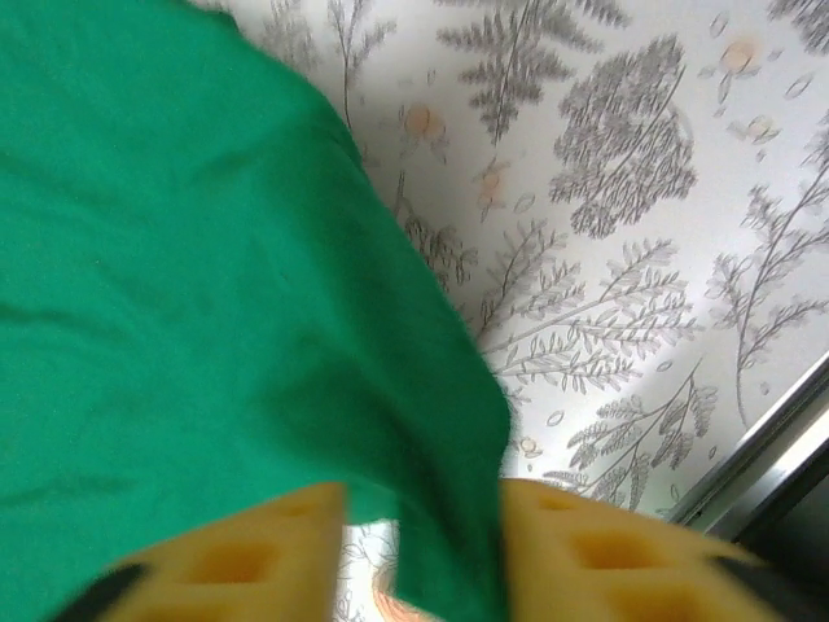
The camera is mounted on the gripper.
end effector approach distance the metal frame rail at x=764, y=472: 70 mm
jaw tips to the t-shirt at x=259, y=299 forward along the tool axis: 147 mm
the metal frame rail at x=764, y=472 left/right of gripper: right
